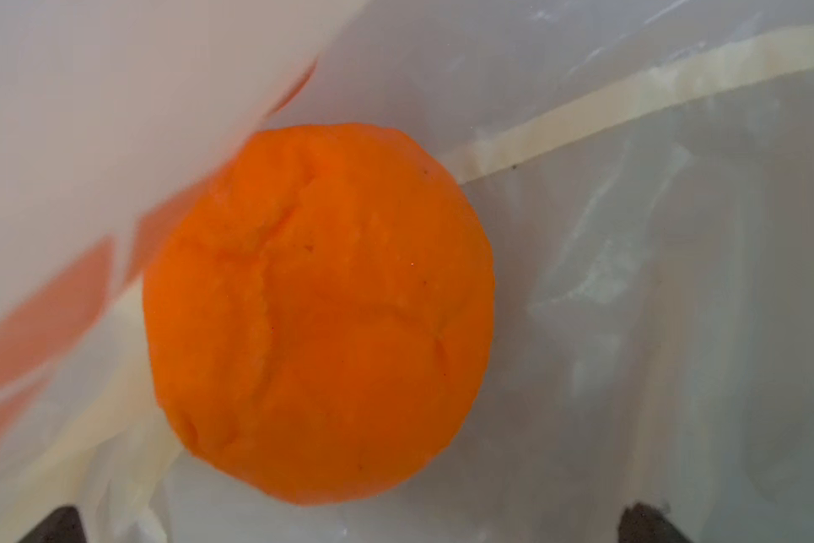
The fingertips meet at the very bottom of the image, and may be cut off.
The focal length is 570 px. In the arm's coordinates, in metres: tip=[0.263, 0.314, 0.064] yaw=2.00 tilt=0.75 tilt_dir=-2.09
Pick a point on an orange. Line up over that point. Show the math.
Orange: pixel (318, 312)
Going straight down, the gripper lands at: (444, 456)
Offset right in the picture: about -0.004 m
Offset up in the picture: about 0.035 m
Picture right, in the arm's axes = (cos(yaw), sin(yaw)) = (cos(2.00), sin(2.00)) = (-0.416, 0.909)
Picture up, in the arm's axes = (-sin(yaw), cos(yaw)) = (-0.909, -0.416)
Move = offset right * picture right + offset up * picture up = -0.004 * (-0.416, 0.909) + 0.035 * (-0.909, -0.416) = (-0.030, -0.018) m
Target = tip + move = (0.263, 0.314) + (-0.030, -0.018) = (0.233, 0.296) m
Length of the move = sqrt((-0.030)^2 + (-0.018)^2) = 0.035 m
Lined up already (within 0.02 m)? 0.035 >= 0.02, so no
